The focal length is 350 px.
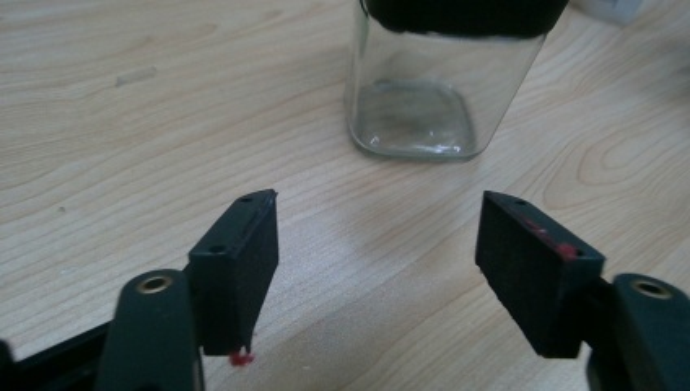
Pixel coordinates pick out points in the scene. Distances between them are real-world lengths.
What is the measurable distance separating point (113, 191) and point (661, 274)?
0.24m

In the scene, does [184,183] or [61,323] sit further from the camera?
[184,183]

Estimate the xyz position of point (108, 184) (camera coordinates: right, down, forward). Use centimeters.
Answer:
(-10.3, -0.4, 15.3)

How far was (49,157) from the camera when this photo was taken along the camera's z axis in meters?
0.16

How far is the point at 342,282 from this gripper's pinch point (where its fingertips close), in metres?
0.04

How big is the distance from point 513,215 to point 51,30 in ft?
0.93

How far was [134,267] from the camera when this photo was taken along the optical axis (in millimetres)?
130

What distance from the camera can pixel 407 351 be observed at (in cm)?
12.1

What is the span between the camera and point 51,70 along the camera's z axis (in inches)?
7.72

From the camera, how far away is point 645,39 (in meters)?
0.28

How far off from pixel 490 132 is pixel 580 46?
0.528ft

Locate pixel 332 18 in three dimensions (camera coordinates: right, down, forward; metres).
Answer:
(-0.008, -0.131, 0.261)

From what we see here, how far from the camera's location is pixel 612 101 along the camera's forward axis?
225 millimetres

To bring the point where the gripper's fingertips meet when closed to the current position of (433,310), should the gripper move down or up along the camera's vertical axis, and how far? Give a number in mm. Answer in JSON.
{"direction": "down", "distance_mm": 36}

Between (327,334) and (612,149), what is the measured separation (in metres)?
0.19

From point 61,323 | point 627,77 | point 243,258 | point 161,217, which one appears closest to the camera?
point 243,258

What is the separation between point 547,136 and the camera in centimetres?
19.8

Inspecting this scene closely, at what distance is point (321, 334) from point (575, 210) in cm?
13.2

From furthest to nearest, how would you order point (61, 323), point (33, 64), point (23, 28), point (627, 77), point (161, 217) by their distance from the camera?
point (627, 77)
point (23, 28)
point (33, 64)
point (161, 217)
point (61, 323)

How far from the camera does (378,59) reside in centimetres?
14.6

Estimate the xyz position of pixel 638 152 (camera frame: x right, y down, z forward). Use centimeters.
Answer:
(16.6, -2.4, 19.6)

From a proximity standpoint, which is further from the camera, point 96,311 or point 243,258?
point 96,311

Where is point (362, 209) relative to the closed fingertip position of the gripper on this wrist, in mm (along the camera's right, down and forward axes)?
(-3, 0, 43)

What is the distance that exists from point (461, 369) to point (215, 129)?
0.15m

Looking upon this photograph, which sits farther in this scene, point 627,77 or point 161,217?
point 627,77

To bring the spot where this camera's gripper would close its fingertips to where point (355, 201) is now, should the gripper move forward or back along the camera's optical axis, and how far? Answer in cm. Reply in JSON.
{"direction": "forward", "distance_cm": 4.6}

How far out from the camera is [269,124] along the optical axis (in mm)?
185
